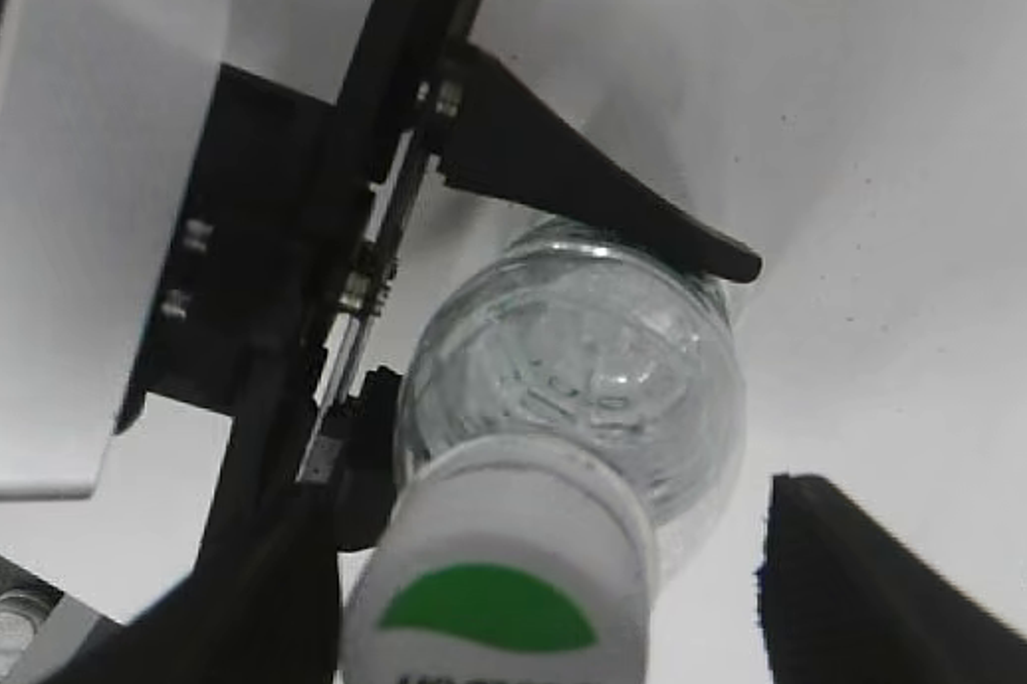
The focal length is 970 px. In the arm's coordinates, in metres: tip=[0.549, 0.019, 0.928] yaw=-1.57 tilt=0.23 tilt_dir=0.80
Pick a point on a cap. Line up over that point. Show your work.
Cap: pixel (496, 637)
Going straight down, the gripper lands at: (554, 551)
Error right in the picture ~ -0.001 m
Error up in the picture ~ 0.006 m (measured parallel to the ground, though from here the point appears below the landing spot)
Picture right, in the arm's axes = (cos(yaw), sin(yaw)) = (cos(-1.57), sin(-1.57)) = (0.001, -1.000)
Picture up, in the arm's axes = (-sin(yaw), cos(yaw)) = (1.000, 0.001)
Move = error right * picture right + error up * picture up = -0.001 * (0.001, -1.000) + 0.006 * (1.000, 0.001) = (0.006, 0.001) m
New position = tip + move = (0.549, 0.019) + (0.006, 0.001) = (0.555, 0.020) m
Distance to move = sqrt(0.006**2 + 0.001**2) = 0.006 m
Lined up already (within 0.02 m)? 0.006 < 0.02, so yes
